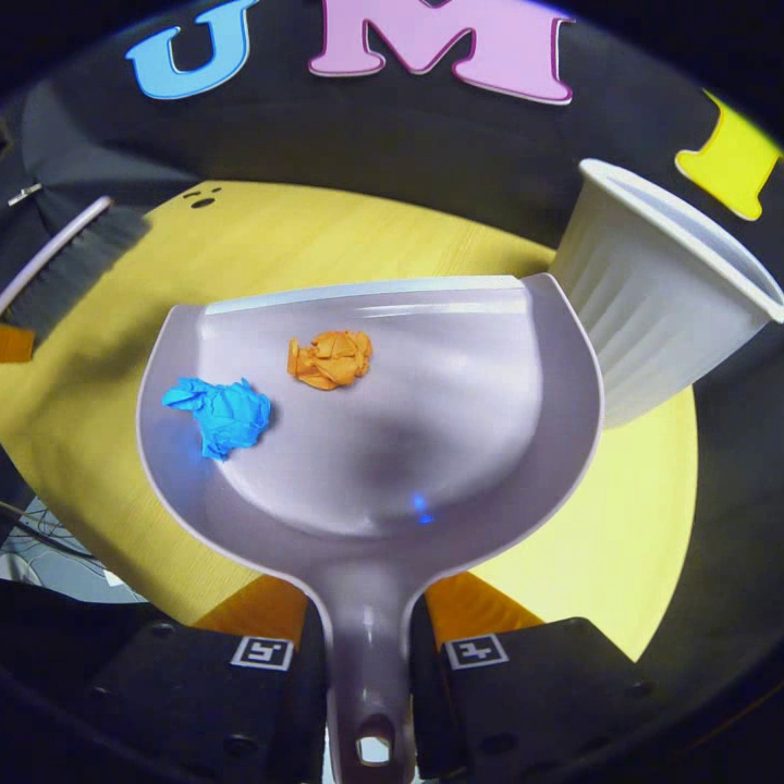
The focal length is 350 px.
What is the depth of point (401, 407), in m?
0.163
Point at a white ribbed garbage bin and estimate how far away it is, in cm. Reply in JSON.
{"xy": [651, 289], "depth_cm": 12.7}
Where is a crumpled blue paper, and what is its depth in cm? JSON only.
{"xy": [221, 414], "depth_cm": 16.1}
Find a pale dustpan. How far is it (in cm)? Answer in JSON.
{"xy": [417, 436], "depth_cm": 15.7}
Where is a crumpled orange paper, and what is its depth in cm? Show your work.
Pixel: (330, 358)
Endpoints: (288, 360), (370, 360)
Size in pixels = 370 - 288 = 82 px
Actual size ≈ 4.2 cm
Depth = focal length * actual size / size in pixels = 350 * 4.2 / 82 = 17.9 cm
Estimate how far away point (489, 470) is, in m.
0.145
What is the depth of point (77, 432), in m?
0.238
